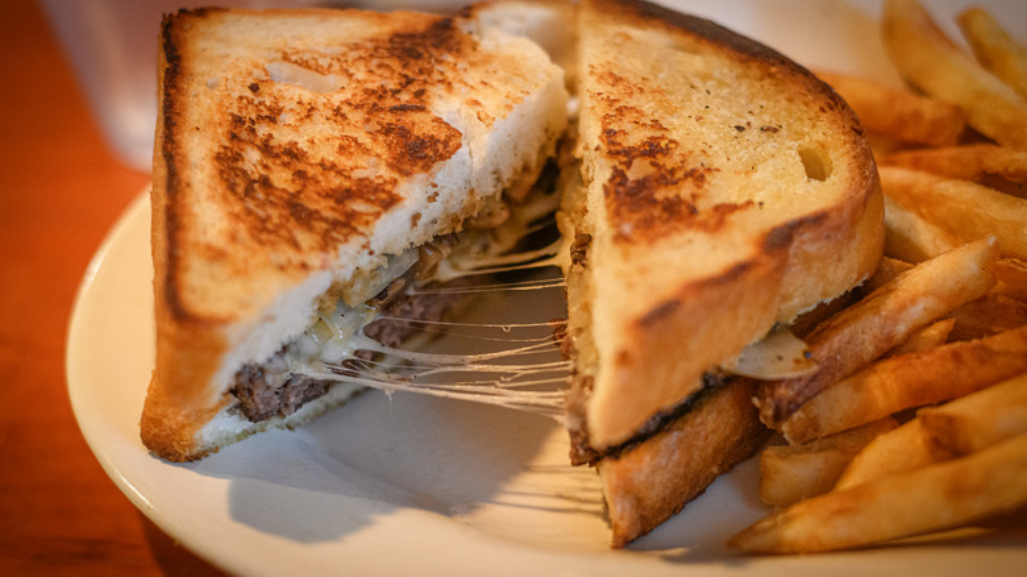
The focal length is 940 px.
The Euclidean distance from the toasted bread slice at x=315, y=179 to the french fry at x=882, y=324 measures 5 inches.
From the camera's viewpoint, the closer of the sandwich filling at x=385, y=310 and point x=853, y=397 is point x=853, y=397.
From the lens, the toasted bread slice at x=315, y=179 is about 8 inches away.
The nearer to the camera, of point x=623, y=17 and point x=672, y=236, is point x=672, y=236.
